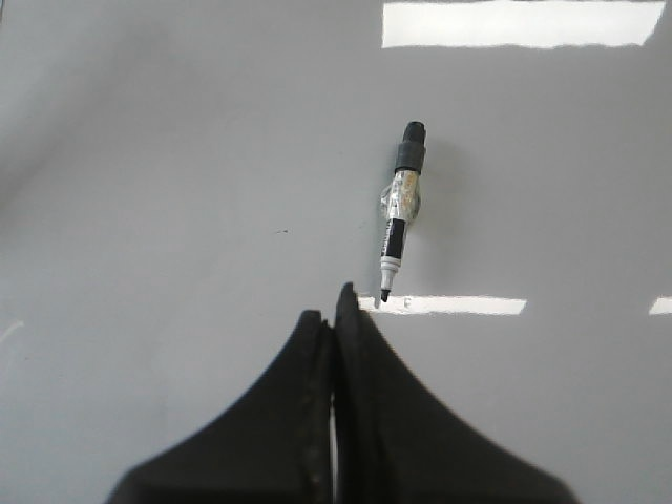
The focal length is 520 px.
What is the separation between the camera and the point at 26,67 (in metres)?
0.402

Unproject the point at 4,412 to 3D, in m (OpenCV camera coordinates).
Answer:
(-0.221, 0.121, 0.348)

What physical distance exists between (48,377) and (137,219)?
0.396 feet

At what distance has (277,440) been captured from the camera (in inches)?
2.50

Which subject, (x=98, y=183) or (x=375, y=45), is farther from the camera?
(x=375, y=45)

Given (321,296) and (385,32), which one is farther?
(385,32)

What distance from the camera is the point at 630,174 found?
1.330 feet

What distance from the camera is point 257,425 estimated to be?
0.067m

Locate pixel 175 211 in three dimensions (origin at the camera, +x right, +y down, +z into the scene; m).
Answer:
(-0.119, -0.014, 0.384)

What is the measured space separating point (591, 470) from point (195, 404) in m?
0.272

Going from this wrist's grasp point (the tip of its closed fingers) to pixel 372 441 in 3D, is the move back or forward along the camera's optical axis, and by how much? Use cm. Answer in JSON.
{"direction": "back", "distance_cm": 5.1}

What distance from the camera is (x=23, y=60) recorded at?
40.4 centimetres

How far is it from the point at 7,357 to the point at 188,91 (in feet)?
0.748

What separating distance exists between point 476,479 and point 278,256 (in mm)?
331

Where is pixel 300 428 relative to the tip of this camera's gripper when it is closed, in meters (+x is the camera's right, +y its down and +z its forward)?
(-0.004, -0.008, -0.050)

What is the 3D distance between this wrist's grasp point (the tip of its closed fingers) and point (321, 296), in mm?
260

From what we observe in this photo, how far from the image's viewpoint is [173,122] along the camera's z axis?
39.9cm

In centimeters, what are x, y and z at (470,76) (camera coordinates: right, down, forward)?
(10.9, -12.5, 42.0)

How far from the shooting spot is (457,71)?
1.380 feet

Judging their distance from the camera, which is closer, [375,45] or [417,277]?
[417,277]

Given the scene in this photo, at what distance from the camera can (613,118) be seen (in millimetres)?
416

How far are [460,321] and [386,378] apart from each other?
0.306 metres

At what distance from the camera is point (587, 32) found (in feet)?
1.424

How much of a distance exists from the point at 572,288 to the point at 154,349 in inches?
11.93

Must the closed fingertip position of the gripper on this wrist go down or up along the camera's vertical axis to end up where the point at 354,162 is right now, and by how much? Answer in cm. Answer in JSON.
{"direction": "up", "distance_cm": 8.6}
